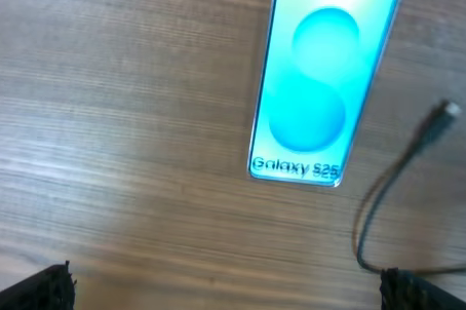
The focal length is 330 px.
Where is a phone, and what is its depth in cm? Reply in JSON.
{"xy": [331, 15], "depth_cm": 19.1}
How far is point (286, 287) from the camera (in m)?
0.33
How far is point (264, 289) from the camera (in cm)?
32.7
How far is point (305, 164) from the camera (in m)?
0.24
